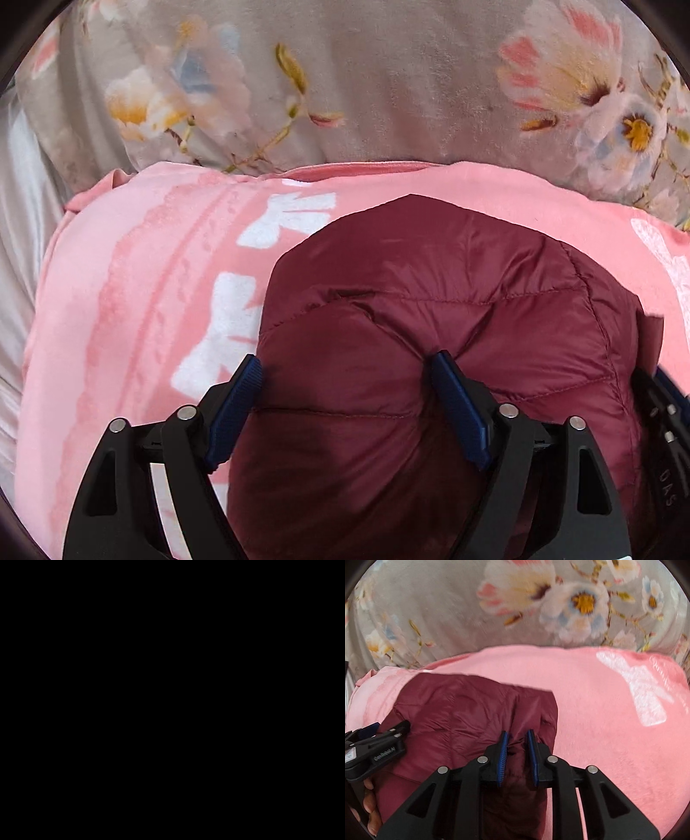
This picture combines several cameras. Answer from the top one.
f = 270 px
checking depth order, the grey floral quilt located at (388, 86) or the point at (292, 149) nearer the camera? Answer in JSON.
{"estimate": "grey floral quilt located at (388, 86)"}

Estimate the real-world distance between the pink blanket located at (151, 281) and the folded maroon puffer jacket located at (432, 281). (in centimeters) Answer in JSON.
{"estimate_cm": 24.9}

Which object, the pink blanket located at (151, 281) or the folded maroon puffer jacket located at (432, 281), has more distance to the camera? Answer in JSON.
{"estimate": "pink blanket"}

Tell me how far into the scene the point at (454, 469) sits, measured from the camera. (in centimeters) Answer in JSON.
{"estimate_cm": 7.5}

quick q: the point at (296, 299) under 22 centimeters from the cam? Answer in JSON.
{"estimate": true}

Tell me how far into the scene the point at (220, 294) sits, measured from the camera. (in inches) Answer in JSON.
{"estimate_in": 8.6}

